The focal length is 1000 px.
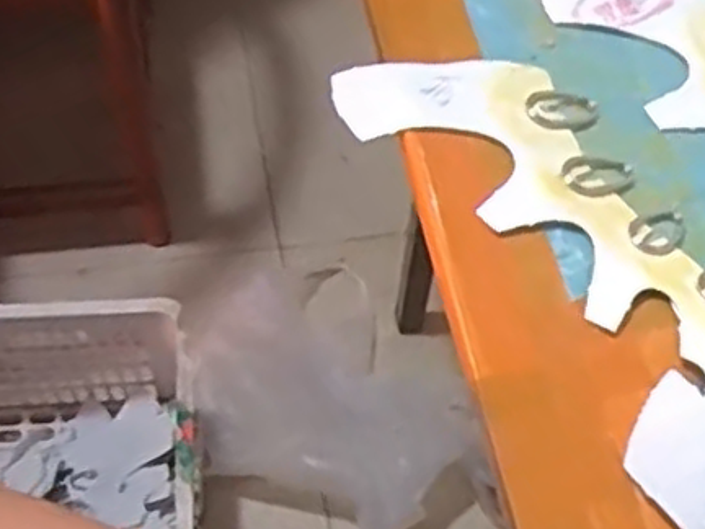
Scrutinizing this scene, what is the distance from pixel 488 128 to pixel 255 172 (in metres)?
1.00

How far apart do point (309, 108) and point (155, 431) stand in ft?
1.65

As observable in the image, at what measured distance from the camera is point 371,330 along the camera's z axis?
1202 millimetres

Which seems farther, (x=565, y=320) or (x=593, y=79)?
(x=593, y=79)

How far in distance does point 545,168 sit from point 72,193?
0.86 metres

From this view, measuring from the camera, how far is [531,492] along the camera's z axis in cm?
35.6

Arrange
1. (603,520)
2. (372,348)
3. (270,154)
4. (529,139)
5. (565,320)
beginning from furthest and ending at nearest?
1. (270,154)
2. (372,348)
3. (529,139)
4. (565,320)
5. (603,520)

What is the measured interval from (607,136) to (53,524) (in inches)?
10.92

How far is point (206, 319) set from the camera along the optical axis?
116.2cm

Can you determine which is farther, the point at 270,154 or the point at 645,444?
the point at 270,154

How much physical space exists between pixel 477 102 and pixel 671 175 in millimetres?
90

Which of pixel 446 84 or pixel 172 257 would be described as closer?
pixel 446 84

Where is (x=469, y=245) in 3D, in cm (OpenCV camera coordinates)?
(4.7, -0.8, 40.5)

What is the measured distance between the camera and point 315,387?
1.11 metres

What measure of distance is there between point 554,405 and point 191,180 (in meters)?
1.11

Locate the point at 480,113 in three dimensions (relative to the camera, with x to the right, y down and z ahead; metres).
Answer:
(0.056, -0.066, 0.438)

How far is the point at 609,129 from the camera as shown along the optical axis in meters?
0.44

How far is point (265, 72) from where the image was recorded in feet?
4.51

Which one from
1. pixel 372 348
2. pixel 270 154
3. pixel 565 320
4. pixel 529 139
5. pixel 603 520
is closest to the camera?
pixel 603 520

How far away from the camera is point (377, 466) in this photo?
3.343ft

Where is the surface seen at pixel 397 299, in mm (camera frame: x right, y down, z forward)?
(55, 42, 1212)

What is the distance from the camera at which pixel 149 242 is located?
4.086ft

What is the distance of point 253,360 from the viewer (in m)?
1.14
